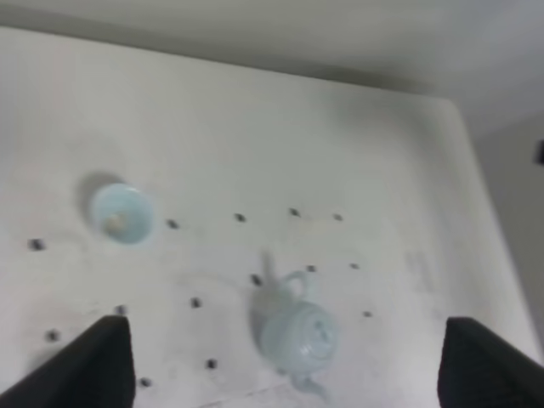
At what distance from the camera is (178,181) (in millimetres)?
572

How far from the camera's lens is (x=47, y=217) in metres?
0.47

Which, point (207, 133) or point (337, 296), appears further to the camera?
point (337, 296)

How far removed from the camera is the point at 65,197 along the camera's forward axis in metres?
0.49

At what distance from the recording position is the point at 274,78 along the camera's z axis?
72.2 cm

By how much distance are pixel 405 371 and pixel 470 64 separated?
563mm

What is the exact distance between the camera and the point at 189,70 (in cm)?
63.3

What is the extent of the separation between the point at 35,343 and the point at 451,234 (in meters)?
0.66

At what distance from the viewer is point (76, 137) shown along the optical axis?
516mm

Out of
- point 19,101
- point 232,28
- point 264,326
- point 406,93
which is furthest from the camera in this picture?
point 406,93

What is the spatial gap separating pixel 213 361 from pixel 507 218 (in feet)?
2.81

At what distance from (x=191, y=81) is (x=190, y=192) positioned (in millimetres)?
146

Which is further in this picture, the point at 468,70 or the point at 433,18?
the point at 468,70

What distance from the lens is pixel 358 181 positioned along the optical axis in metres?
0.76

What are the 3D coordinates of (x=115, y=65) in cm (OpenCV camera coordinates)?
(-17.1, -14.9, 57.2)

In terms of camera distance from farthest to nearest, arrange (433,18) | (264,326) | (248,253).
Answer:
1. (433,18)
2. (248,253)
3. (264,326)

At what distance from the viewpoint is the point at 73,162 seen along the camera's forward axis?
506 mm

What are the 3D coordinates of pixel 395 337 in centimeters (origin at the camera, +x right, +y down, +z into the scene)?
(16.9, 18.4, 70.4)

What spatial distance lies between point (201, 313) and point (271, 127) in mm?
268

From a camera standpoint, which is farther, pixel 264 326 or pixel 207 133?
pixel 207 133

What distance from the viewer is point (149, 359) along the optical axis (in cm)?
49.1

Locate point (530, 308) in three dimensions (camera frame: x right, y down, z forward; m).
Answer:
(0.518, 0.215, 1.042)

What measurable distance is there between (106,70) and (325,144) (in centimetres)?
31.5
